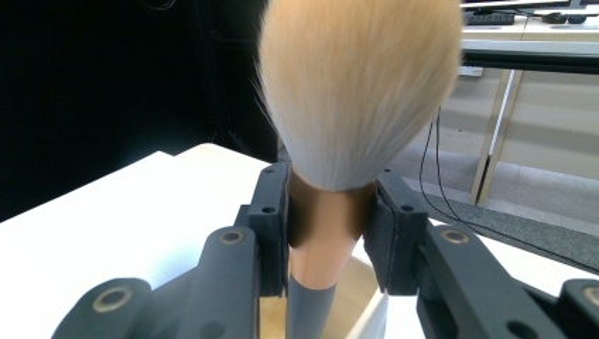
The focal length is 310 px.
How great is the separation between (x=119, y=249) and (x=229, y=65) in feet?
3.86

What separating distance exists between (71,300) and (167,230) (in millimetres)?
112

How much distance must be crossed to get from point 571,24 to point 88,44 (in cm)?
172.8

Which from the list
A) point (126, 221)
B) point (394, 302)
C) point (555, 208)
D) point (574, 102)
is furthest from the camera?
point (555, 208)

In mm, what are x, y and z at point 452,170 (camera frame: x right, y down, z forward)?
(752, 7, 1495)

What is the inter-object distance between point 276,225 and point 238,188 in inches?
15.02

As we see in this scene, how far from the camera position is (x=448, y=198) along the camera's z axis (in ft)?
5.06

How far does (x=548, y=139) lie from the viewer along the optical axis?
113.4cm

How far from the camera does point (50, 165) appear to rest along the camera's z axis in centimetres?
110.8

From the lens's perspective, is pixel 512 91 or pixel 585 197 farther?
pixel 585 197

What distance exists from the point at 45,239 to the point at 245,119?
117.3cm

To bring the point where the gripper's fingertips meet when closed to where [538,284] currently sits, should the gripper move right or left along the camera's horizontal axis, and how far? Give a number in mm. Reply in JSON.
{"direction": "right", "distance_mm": 226}

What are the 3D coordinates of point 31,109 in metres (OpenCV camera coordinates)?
(-0.902, -0.201, 1.029)

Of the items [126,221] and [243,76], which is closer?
[126,221]

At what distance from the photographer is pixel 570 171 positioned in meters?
1.14

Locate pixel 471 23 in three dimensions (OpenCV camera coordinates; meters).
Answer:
(0.707, -0.598, 1.250)

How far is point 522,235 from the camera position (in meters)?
1.30

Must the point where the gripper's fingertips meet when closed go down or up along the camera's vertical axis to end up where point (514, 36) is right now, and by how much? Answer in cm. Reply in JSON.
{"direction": "up", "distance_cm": 45.5}

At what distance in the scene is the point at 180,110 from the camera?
1496 mm

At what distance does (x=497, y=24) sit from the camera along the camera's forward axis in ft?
3.95

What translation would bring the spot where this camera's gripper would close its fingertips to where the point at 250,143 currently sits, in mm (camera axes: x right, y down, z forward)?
(-255, -137, 1464)

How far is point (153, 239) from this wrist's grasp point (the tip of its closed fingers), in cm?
32.1

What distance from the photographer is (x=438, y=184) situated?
4.962 feet

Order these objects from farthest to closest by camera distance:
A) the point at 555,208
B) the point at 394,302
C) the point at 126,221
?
the point at 555,208 → the point at 126,221 → the point at 394,302

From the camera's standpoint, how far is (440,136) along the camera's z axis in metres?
1.36

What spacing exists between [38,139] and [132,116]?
335 mm
